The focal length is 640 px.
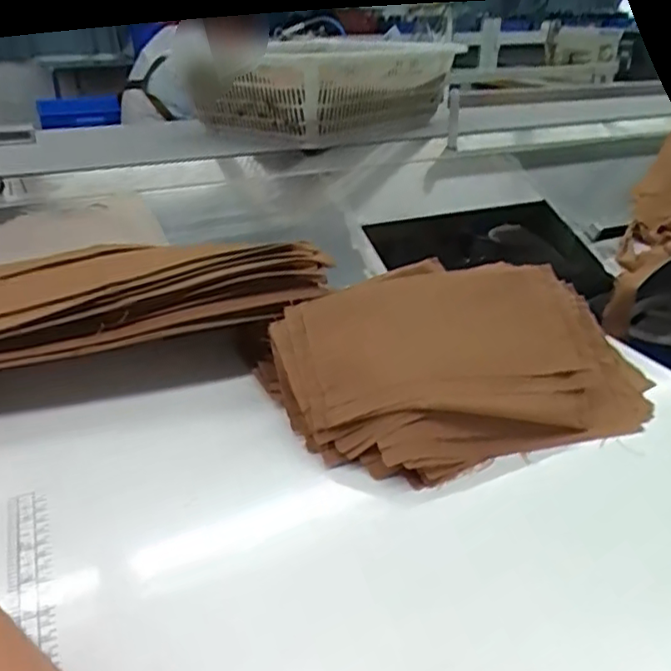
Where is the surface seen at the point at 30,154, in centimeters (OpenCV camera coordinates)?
(-42.9, -25.5, 90.2)

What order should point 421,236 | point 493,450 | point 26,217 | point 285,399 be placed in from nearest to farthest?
1. point 493,450
2. point 285,399
3. point 26,217
4. point 421,236

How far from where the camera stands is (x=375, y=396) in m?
0.441

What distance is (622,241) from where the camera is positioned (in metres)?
0.999

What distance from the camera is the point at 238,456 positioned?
0.477 m

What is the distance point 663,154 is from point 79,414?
104.5 cm

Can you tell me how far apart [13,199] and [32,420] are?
478mm

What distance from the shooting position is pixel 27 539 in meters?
0.378

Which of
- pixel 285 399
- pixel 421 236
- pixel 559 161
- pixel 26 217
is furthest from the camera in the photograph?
pixel 559 161

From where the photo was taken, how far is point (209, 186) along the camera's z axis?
992mm

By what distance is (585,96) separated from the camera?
1163mm

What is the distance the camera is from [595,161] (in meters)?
1.148

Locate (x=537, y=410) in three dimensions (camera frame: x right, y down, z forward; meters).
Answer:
(0.145, 0.054, 0.461)

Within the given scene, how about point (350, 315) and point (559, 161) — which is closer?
point (350, 315)

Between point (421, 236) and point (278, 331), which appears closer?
point (278, 331)

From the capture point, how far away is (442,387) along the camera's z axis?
17.58 inches

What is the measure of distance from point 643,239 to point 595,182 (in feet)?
0.619

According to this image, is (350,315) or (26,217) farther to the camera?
(26,217)

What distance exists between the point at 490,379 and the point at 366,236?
0.498 m

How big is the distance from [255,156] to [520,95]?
1.541 feet

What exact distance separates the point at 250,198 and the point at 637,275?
1.945 feet

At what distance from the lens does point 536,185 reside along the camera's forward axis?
43.83 inches

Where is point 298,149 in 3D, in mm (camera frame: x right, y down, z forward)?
(-60, -302, 1041)
